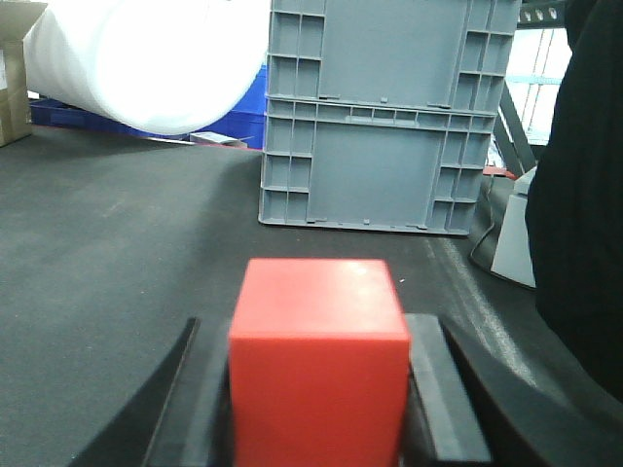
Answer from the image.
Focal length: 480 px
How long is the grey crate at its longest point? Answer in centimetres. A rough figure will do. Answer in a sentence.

Judging from the image, the grey crate is about 39 cm long.

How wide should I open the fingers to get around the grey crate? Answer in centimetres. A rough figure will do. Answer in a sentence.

Edge to edge, the grey crate spans 22 cm.

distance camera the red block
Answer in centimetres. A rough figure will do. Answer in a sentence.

The camera is separated from the red block by 9 cm.

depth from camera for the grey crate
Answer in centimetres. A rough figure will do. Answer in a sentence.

Judging by eye, the grey crate is 83 cm from the camera.

